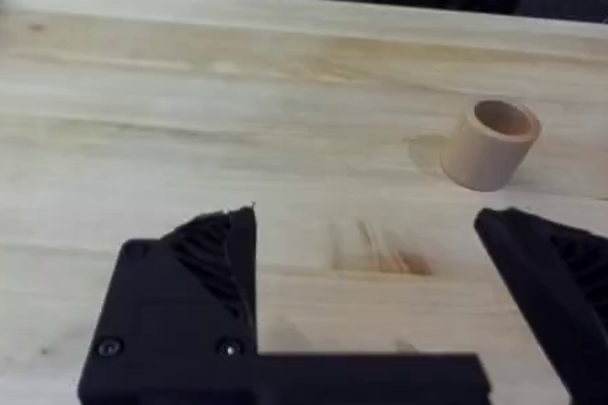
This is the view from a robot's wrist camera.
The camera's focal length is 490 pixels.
(1) Ignore everything else; how wide is the tan container (centimetres)?
Solution: 5.6 centimeters.
(2) How far away does the tan container sit from the point where this was shot (centimetres)?
Solution: 38.0 centimeters.
